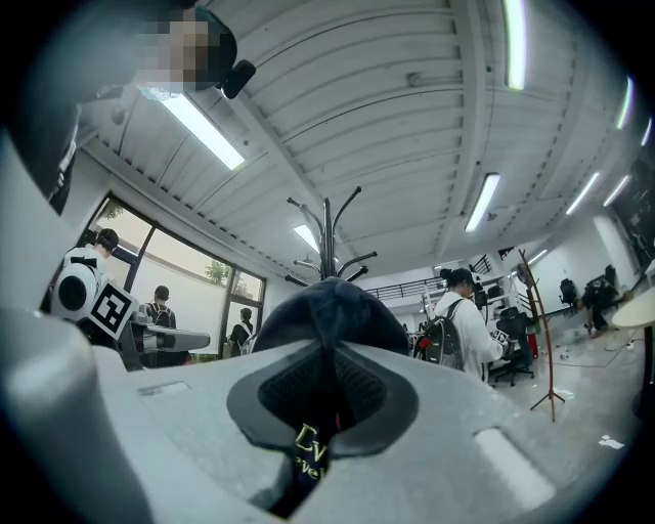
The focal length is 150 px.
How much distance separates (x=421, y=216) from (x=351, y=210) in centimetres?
118.0

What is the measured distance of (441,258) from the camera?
313.8 cm

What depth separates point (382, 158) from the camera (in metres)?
1.450

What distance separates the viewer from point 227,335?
8.038ft

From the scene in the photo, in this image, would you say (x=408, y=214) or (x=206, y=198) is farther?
(x=408, y=214)

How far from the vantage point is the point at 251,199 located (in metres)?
1.899

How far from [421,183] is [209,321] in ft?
12.965

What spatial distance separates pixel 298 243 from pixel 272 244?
51.9 centimetres

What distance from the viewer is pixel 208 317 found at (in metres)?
2.239

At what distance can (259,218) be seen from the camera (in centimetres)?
226.2

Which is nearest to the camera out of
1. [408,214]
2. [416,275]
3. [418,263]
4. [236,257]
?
[408,214]

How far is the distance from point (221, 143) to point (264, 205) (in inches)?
43.93

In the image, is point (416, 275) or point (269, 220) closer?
point (269, 220)

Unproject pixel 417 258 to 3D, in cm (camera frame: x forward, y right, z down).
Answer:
(348.0, 213.4, -13.9)

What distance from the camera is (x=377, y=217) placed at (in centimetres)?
232.8

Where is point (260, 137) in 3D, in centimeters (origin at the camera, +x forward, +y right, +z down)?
(105.9, -60.5, -110.6)

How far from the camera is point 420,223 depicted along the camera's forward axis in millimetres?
2421

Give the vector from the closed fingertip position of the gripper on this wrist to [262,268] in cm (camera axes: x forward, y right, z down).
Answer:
(333.0, -156.2, 5.4)

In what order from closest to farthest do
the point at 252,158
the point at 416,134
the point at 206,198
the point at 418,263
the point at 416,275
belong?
the point at 416,134 < the point at 252,158 < the point at 206,198 < the point at 418,263 < the point at 416,275

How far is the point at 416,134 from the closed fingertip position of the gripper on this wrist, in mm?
1935

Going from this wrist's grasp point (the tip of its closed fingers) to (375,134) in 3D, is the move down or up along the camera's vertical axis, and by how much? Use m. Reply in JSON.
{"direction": "up", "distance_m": 1.326}

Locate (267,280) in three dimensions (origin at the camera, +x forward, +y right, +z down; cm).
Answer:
(370.2, -155.5, 42.3)

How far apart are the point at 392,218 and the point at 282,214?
1.721 m

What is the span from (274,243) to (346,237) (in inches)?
54.44

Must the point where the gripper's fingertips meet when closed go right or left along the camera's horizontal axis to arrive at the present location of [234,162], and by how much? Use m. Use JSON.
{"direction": "left", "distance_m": 0.829}

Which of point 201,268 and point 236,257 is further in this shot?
point 236,257

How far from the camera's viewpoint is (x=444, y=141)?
3.826 feet
